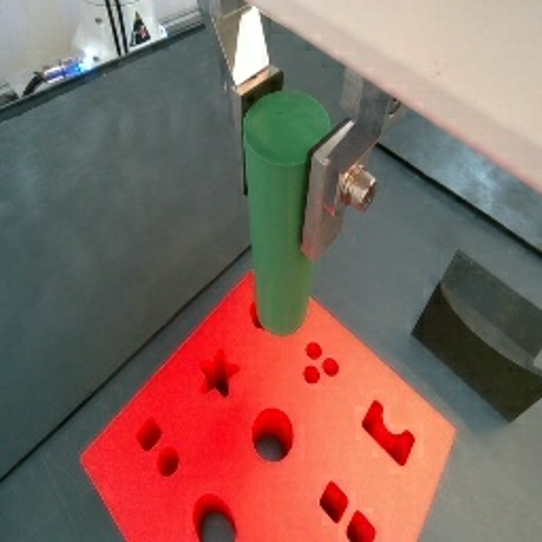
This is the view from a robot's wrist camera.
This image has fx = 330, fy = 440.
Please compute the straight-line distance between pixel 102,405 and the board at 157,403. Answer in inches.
approximately 3.5 in
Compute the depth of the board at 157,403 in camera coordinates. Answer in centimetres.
approximately 29.2 cm
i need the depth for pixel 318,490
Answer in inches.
approximately 10.4 in
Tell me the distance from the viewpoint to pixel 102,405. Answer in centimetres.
approximately 33.9 cm
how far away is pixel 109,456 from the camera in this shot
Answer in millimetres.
approximately 269 mm
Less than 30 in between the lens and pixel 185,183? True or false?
true
